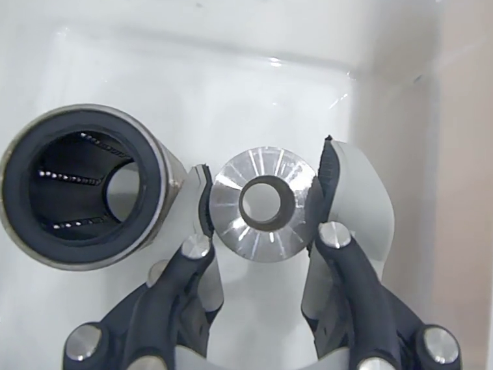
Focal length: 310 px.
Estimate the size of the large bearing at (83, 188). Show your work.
Real span ≈ 5.1 cm
Opposite edges: (21, 248), (146, 128)
Apparent span = √((146 − 21)² + (248 − 128)²) = 173 px
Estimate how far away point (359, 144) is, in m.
0.18
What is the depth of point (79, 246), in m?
0.10
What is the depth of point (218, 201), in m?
0.12
